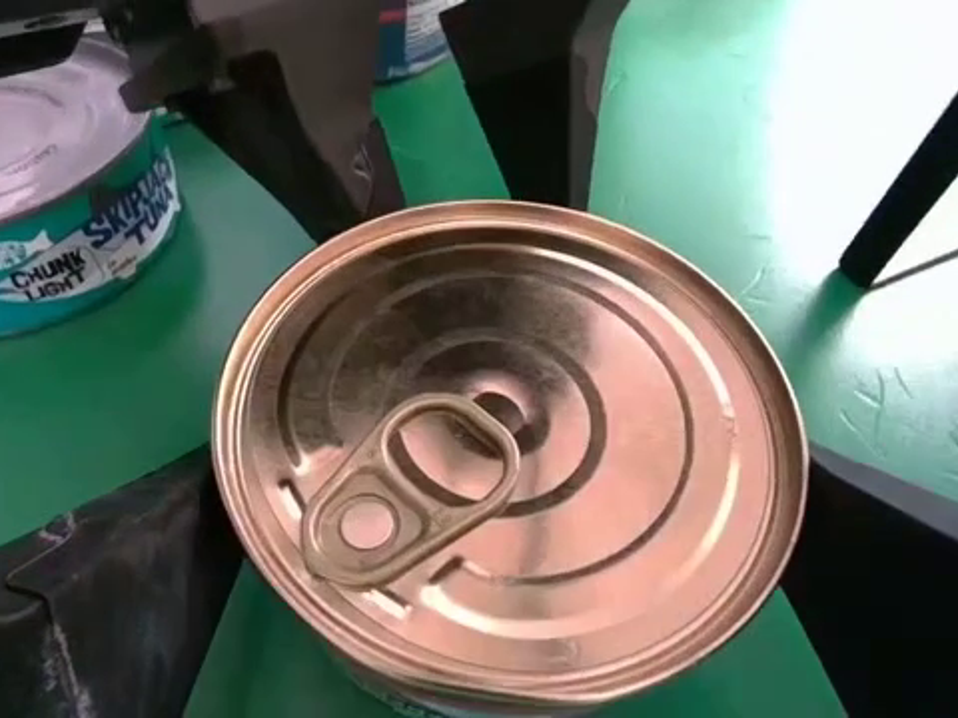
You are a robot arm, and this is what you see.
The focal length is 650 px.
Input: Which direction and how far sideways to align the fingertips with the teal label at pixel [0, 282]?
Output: Left by 10.6 centimeters.
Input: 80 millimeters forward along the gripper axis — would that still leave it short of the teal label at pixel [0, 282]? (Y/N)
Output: N.
